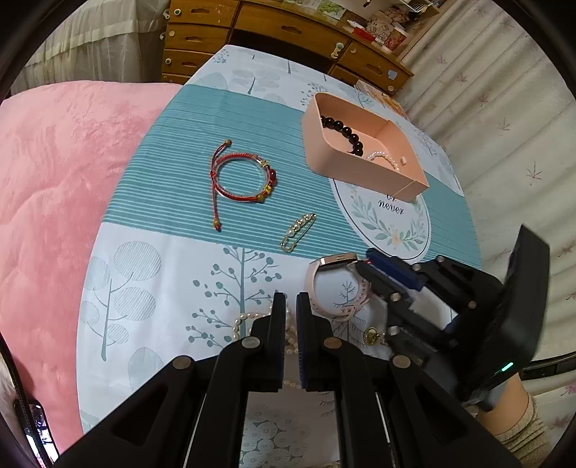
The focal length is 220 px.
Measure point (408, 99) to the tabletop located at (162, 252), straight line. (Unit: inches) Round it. The distance is about 46 inches.
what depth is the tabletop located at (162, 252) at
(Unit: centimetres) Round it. That's 16 centimetres.
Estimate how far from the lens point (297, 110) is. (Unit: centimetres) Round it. It's about 29 centimetres away.
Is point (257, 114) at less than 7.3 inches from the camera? No.
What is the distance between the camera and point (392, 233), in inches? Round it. Close to 10 inches.
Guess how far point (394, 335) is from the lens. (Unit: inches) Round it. Looks like 5 inches.
